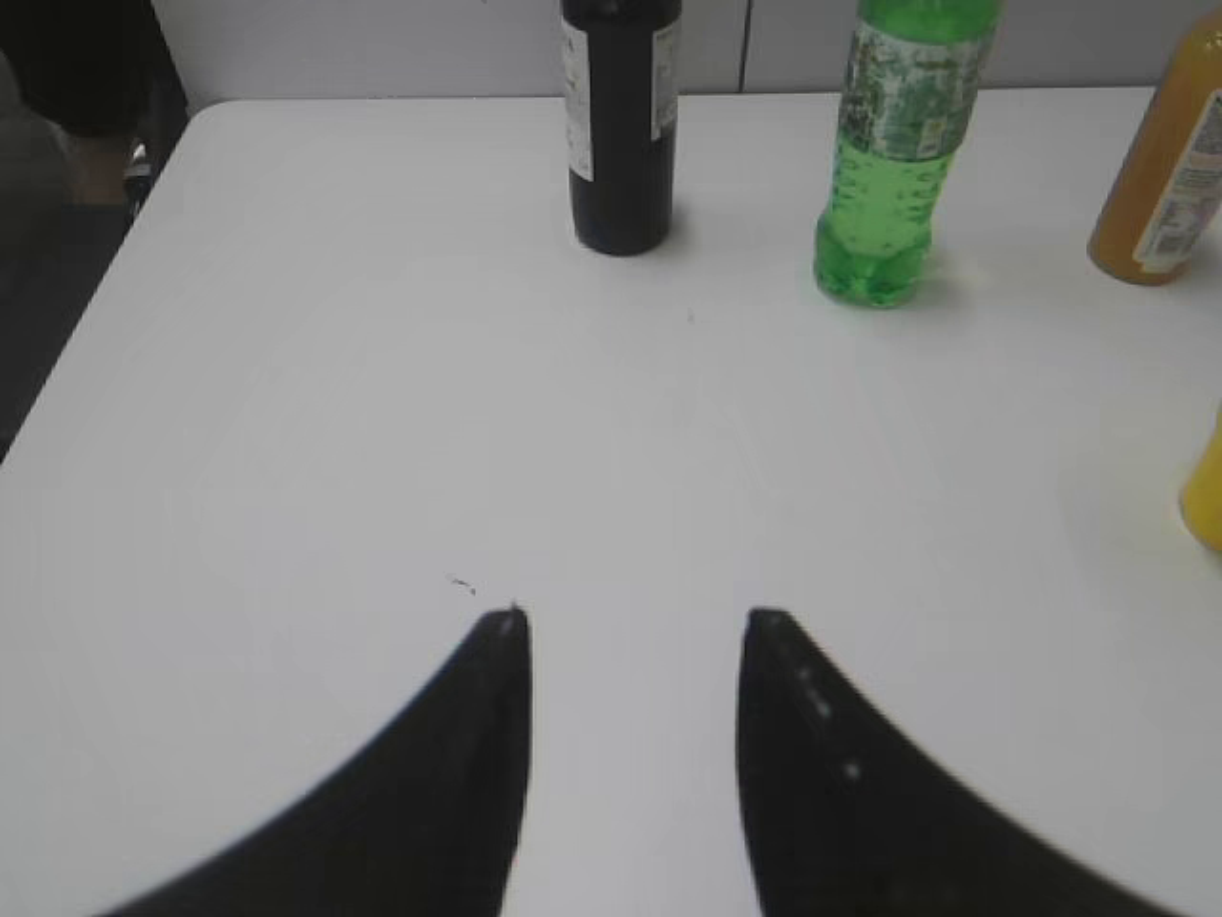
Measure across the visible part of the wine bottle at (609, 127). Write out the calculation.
Actual span ≈ 5.6 cm
Endpoints: (568, 127), (674, 127)
Apparent span = 674 - 568 = 106 px
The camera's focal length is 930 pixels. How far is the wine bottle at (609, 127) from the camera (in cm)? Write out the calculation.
Distance from the camera = focal length × actual span / apparent span = 930 × 5.6 / 106 = 49.1 cm
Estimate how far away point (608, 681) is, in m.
0.349
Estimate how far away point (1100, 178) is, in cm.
58.8
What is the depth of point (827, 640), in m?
0.363
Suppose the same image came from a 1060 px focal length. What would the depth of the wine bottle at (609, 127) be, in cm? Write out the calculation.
Distance from the camera = focal length × actual span / apparent span = 1060 × 5.6 / 106 = 56.0 cm
